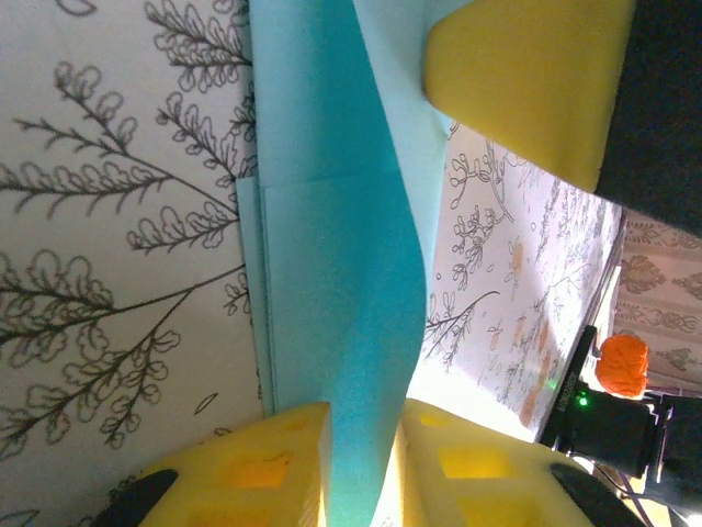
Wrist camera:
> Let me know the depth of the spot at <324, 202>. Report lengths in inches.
3.2 inches
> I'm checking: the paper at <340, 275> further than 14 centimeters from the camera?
no
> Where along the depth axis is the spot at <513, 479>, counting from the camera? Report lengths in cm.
6.0 centimeters
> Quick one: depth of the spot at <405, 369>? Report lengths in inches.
4.0 inches
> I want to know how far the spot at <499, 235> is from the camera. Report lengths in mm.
181 millimeters
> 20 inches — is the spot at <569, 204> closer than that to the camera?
yes
